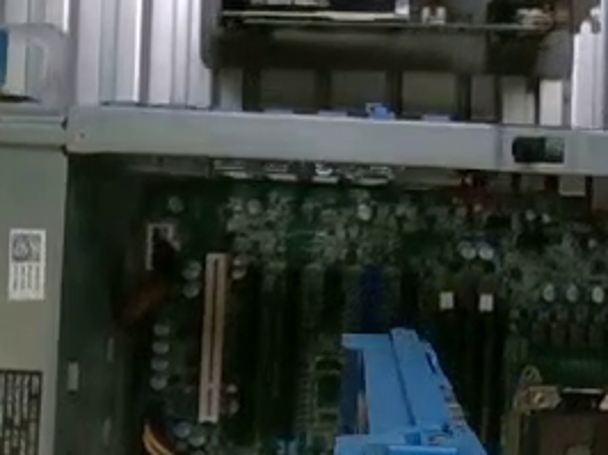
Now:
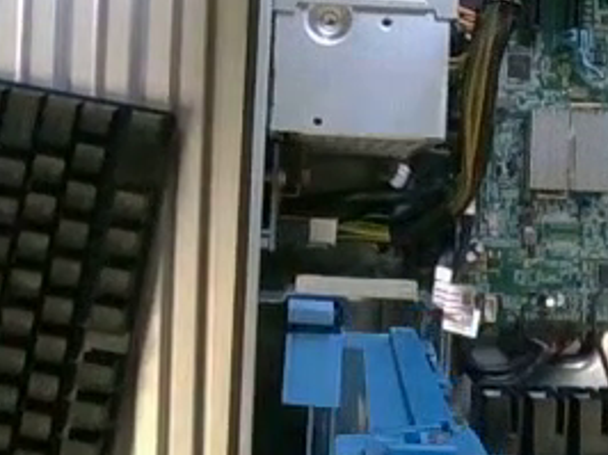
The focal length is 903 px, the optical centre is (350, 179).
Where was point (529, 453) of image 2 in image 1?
out of view
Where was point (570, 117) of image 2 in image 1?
out of view
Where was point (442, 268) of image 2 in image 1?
out of view
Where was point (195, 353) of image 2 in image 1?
out of view
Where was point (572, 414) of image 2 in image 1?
out of view
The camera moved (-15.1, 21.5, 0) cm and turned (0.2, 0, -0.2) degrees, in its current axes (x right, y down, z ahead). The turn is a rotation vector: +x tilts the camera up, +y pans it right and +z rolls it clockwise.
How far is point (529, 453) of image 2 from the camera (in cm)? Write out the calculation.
Match in image 1: out of view, so can't triangulate
Depth by eye ≈ 40.0 cm
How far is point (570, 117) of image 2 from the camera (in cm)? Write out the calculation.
Match in image 1: out of view, so can't triangulate
Depth by eye ≈ 47.1 cm
